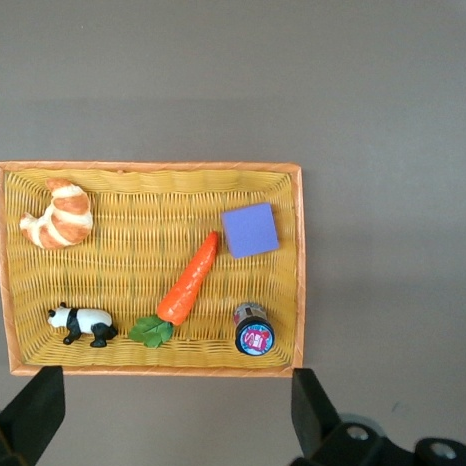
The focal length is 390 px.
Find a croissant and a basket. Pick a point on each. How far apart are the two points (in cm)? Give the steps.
Croissant: at (64, 224), depth ≈ 50.4 cm
Basket: at (155, 210), depth ≈ 55.2 cm
Offset across the image ≈ 11.5 cm
Depth offset = 55.2 - 50.4 = 4.8 cm
Straight-line distance = √(offset across the image² + depth offset²) = √(11.5² + 4.8²) = 12.5 cm
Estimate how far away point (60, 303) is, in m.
0.563
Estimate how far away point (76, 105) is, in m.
0.540
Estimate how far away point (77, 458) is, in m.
0.601
